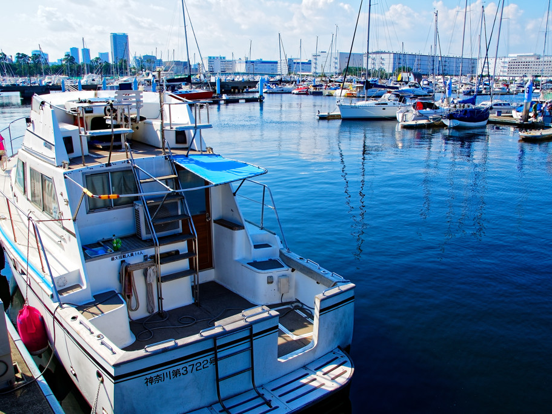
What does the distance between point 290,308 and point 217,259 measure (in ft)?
6.12

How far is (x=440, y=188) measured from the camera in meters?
22.1

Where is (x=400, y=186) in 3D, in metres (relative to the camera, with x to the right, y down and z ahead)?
(6.42, -1.07, 22.48)

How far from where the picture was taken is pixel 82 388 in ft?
21.0

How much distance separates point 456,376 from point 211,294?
4871mm

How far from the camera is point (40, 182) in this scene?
8494 mm

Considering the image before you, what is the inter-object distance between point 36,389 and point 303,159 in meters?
23.9

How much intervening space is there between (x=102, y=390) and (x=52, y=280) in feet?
6.81

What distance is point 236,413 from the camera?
580cm

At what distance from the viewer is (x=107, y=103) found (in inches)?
362

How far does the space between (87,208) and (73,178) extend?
1.86ft

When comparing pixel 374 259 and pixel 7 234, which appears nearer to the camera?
pixel 7 234

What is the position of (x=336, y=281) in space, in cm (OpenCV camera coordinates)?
(103, 127, 740)

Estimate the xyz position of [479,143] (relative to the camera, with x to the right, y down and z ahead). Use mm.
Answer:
(17858, -5580, 38065)

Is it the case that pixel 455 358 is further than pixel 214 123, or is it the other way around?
pixel 214 123

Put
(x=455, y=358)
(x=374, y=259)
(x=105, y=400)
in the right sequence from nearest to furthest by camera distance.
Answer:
(x=105, y=400) < (x=455, y=358) < (x=374, y=259)

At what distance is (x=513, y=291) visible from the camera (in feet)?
36.8

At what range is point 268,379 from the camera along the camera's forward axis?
252 inches

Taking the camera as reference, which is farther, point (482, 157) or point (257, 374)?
point (482, 157)

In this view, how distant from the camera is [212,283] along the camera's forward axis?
910 cm

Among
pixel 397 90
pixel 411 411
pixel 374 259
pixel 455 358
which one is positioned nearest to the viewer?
pixel 411 411

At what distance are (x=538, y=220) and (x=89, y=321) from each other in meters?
16.8

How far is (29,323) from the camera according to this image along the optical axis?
7.21 metres
